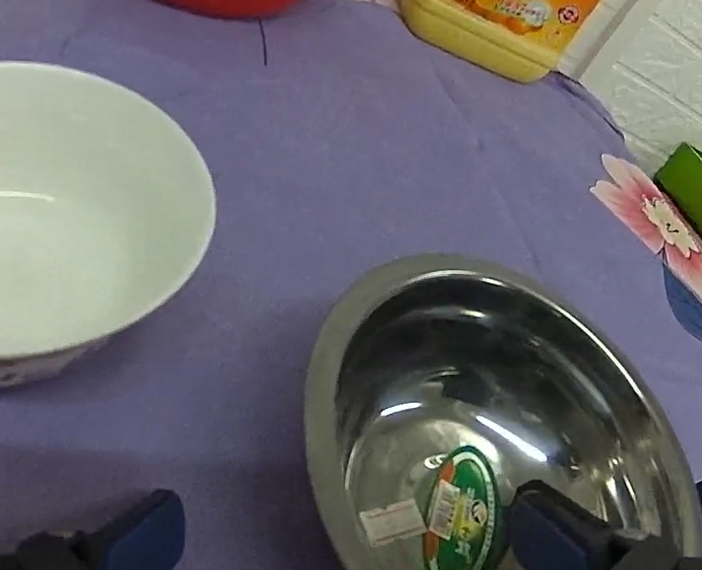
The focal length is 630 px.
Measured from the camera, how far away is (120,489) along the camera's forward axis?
0.499ft

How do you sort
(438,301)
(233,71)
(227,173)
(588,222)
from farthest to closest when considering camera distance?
(588,222), (233,71), (227,173), (438,301)

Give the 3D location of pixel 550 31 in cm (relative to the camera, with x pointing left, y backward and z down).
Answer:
(-16.2, -47.1, -21.3)

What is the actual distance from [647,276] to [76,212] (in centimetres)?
32.2

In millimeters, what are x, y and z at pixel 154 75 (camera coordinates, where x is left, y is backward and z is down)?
(97, -289, -106)

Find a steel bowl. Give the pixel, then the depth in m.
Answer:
(496, 396), 0.183 m

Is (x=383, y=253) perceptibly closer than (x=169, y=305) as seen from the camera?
No

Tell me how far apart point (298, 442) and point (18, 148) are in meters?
0.129

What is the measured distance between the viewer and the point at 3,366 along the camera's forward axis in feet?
0.399

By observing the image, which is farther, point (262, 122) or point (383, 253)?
point (262, 122)

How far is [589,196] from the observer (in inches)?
15.84

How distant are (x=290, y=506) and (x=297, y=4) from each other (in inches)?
14.67

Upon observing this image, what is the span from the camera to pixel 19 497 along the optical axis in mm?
138

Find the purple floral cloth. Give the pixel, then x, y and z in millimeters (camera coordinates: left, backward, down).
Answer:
(383,153), at (-17, -324, -69)

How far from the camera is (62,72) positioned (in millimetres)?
175

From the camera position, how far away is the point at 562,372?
18.6 centimetres

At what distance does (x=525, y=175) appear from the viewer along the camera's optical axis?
380mm

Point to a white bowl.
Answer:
[6,211]

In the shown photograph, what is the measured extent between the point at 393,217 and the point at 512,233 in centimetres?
7.6

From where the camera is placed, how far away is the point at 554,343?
187 mm
